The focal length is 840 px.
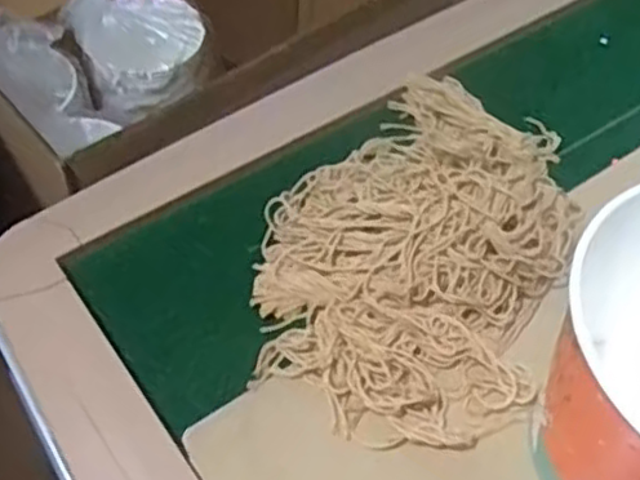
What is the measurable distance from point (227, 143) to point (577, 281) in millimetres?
288

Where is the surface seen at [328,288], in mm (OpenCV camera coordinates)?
(5, 29, 497)

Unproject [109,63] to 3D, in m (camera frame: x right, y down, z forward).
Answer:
(-0.268, -0.224, 1.054)

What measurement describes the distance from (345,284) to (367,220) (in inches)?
1.58

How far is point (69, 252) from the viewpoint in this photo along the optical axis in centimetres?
50.5

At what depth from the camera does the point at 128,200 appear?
53.3 cm

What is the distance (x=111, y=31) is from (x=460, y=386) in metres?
0.77

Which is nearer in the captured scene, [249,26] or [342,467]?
[342,467]

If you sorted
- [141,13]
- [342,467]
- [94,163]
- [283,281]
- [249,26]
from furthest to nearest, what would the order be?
[249,26], [141,13], [94,163], [283,281], [342,467]

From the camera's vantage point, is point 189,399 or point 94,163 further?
point 94,163

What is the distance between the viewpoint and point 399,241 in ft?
1.58

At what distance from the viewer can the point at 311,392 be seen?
460mm

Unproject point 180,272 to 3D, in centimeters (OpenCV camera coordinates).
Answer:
(-8.6, 2.0, 51.3)

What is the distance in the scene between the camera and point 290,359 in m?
0.47

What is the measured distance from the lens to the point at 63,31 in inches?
39.72

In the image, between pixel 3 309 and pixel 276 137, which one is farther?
pixel 276 137

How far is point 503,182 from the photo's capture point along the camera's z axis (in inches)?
20.15

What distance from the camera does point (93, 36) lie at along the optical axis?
104.8 centimetres

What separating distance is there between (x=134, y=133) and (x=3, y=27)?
0.34 metres

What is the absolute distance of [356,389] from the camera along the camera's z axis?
45.4 cm

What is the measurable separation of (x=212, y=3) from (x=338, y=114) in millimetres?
739

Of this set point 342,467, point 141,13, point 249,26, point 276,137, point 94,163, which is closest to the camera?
point 342,467

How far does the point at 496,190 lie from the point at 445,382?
0.12 meters
